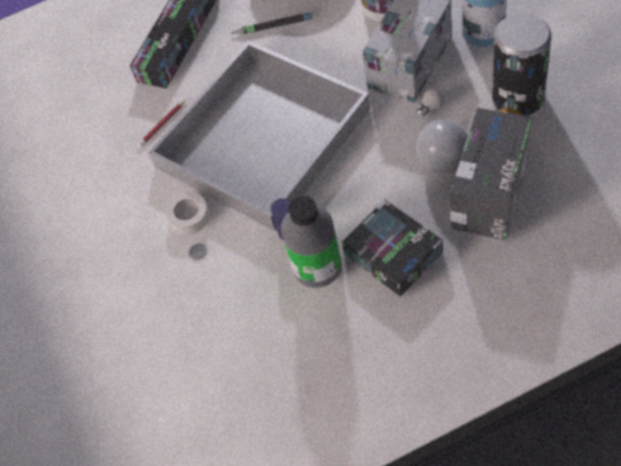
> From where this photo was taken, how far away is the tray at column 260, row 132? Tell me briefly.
Around 1205 millimetres.
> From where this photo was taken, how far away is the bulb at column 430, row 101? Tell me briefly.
Depth: 1170 millimetres.
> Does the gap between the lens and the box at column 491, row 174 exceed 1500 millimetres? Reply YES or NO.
NO
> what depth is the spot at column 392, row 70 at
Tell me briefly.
1165 millimetres, roughly.
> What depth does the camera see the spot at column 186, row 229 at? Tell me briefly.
Close to 1131 millimetres.
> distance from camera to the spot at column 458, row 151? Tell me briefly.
It's roughly 1091 millimetres from the lens.
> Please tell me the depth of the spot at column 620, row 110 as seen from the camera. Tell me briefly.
1152 millimetres.
